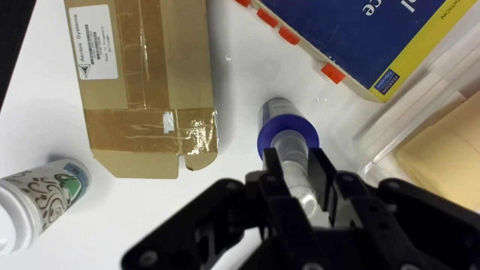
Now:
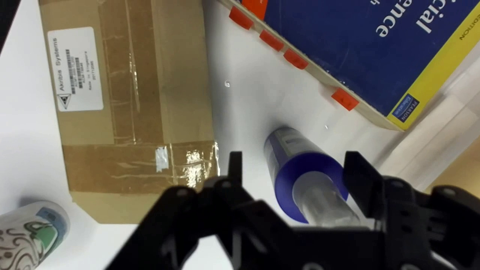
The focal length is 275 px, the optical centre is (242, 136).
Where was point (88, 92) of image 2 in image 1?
[105, 63]
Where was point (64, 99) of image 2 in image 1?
[85, 68]
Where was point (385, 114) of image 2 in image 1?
[368, 87]
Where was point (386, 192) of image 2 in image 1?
on the gripper
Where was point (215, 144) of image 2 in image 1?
[215, 111]
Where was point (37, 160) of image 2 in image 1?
[62, 122]
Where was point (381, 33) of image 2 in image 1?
[367, 12]
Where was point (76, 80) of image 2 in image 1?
[95, 52]
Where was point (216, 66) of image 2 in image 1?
[217, 41]
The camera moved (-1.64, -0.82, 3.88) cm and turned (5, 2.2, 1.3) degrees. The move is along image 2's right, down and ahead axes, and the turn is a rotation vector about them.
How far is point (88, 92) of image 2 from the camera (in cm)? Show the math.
Match in image 1: (105, 63)
Lens distortion: small
Without the rotation = (105, 63) rotated by (-5, -2.2, -1.3) degrees = (93, 90)
Parallax in x = 93 - 88 = 5 px, too small to triangulate
Depth by eye ≈ 26.1 cm
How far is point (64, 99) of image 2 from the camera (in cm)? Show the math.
Match in image 1: (85, 68)
Lens distortion: small
Without the rotation = (85, 68) rotated by (-5, -2.2, -1.3) degrees = (72, 95)
Parallax in x = 72 - 64 = 8 px, too small to triangulate
Depth by eye ≈ 26.5 cm
